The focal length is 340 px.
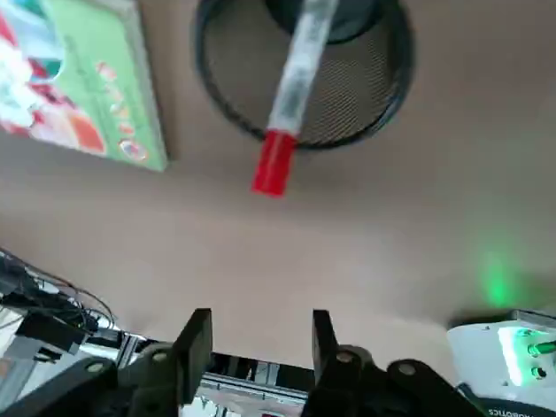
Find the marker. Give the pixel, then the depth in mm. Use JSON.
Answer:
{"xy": [293, 90], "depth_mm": 198}

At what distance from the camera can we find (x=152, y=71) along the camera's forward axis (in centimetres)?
28.1

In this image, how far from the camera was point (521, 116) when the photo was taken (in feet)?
0.789

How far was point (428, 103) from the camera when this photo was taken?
0.249 m

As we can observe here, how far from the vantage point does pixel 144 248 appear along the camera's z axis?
23.25 inches

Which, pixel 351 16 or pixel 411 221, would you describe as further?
pixel 411 221

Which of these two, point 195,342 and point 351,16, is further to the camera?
point 351,16

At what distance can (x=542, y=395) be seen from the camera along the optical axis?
471 millimetres

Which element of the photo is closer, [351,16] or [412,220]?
[351,16]

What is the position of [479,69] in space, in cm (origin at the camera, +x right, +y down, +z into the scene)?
(13.0, -9.0, 22.0)

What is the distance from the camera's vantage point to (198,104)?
298mm

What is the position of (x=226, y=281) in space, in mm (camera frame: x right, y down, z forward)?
(-97, 138, 642)

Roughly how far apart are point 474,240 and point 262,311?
19.27 inches

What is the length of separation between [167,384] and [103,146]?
0.312 meters

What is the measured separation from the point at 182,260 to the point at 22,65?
0.379m

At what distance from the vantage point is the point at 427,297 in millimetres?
519

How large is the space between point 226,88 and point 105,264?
0.576m

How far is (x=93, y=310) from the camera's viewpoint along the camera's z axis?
106.7cm
